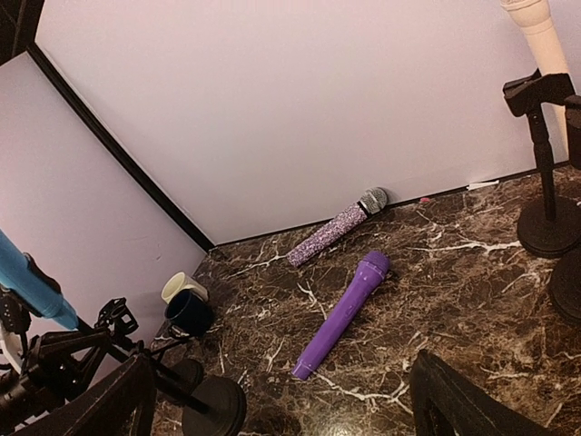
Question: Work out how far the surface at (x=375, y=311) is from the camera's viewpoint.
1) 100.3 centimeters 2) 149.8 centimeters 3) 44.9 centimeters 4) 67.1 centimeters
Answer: 3) 44.9 centimeters

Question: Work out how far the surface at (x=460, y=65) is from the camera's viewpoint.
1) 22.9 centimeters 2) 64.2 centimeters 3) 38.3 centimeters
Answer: 3) 38.3 centimeters

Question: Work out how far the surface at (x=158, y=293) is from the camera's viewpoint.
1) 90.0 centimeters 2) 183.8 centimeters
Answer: 1) 90.0 centimeters

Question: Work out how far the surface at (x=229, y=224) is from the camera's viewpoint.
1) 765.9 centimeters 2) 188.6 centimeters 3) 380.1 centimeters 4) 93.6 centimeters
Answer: 4) 93.6 centimeters

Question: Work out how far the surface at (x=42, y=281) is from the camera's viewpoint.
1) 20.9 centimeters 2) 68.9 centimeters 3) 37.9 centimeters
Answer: 1) 20.9 centimeters

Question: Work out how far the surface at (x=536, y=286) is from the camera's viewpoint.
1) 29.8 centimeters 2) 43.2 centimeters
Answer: 1) 29.8 centimeters

